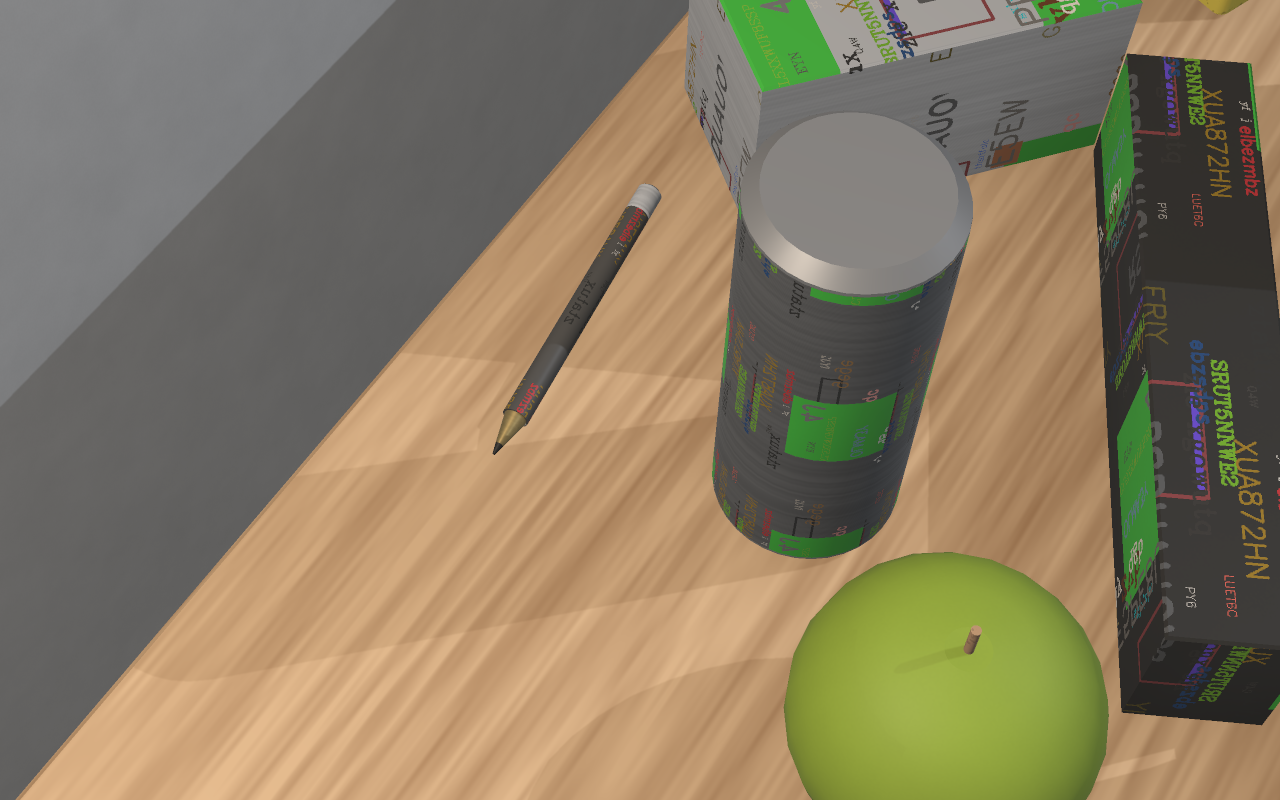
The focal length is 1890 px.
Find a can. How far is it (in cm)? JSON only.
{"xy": [833, 326], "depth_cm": 42.6}
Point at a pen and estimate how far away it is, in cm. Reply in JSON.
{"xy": [577, 313], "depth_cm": 56.0}
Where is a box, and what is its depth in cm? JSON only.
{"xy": [1191, 390], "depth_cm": 50.2}
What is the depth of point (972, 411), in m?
0.55
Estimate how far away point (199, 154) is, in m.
0.93
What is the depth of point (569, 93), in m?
1.30
